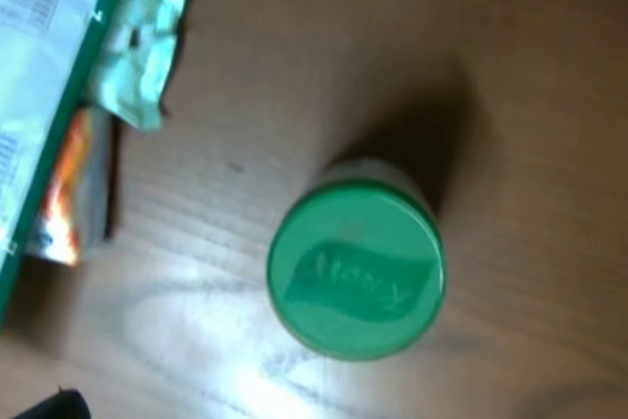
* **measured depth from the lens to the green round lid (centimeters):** 19
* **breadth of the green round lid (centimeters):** 6
